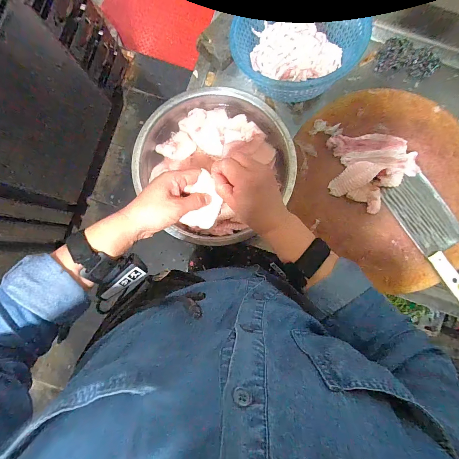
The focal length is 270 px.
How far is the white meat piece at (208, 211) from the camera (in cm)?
39.7
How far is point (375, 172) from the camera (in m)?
0.521
